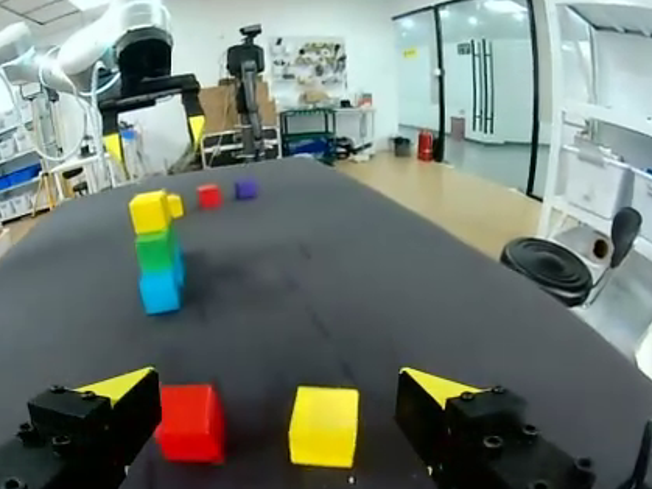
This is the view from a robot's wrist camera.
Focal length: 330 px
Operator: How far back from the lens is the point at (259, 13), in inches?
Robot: about 148.6 inches
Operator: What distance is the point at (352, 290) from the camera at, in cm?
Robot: about 28.4 centimetres
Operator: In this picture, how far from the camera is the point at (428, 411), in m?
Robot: about 0.083 metres
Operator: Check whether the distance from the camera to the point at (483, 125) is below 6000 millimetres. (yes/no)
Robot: yes
